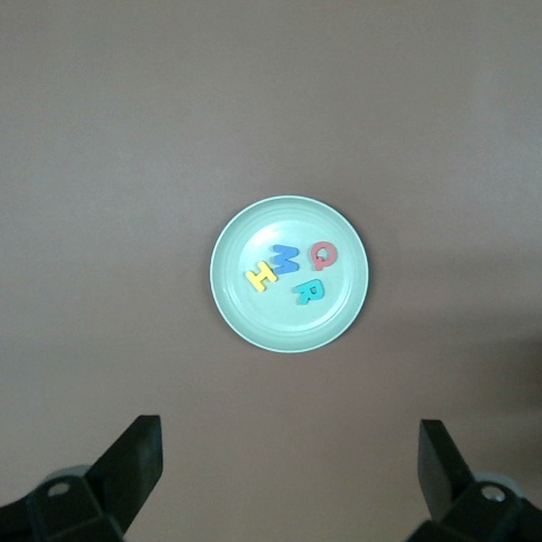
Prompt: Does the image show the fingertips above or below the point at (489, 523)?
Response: above

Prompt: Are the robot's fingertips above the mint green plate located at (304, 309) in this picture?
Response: no

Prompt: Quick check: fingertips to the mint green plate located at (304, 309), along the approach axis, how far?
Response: 410 mm

